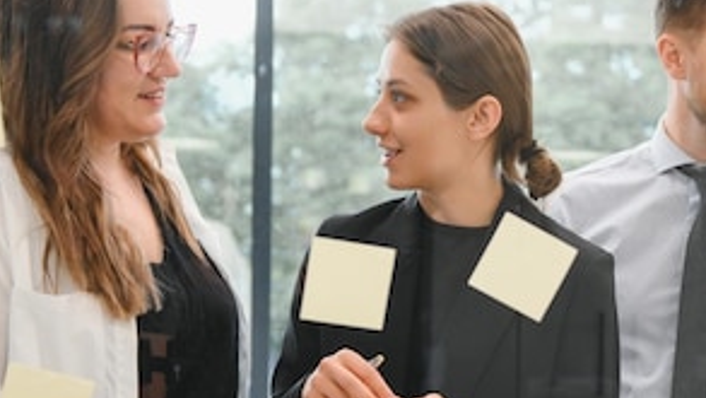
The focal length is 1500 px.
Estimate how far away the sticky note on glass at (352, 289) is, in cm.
208.0
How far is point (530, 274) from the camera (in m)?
2.072
